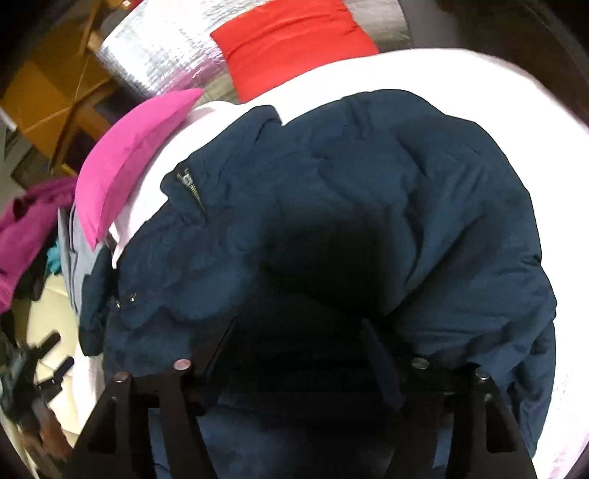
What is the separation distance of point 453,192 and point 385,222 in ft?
0.133

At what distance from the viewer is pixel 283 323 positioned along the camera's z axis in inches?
4.96

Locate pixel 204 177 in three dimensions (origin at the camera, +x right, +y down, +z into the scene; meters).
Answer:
(-0.097, -0.085, 0.209)

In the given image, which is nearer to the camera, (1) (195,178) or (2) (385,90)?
(2) (385,90)

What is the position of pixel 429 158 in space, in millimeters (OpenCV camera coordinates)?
(72, -55, 101)

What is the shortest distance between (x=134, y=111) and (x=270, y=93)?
0.975ft

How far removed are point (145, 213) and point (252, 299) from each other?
40.9cm

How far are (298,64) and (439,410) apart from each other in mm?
585

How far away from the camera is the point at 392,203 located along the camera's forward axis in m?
0.114

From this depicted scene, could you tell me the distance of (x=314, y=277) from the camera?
125 millimetres

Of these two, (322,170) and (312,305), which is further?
(322,170)

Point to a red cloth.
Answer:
(291,41)

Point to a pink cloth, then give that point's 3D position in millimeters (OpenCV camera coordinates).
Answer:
(133, 158), at (-312, -189, 310)

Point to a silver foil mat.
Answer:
[158, 48]

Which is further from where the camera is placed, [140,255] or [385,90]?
[140,255]

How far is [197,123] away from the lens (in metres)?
0.362

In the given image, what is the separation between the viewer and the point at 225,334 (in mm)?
94

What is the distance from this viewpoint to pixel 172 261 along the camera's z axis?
222mm

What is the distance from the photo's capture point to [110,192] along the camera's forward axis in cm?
31.1

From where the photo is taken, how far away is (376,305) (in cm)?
10.6
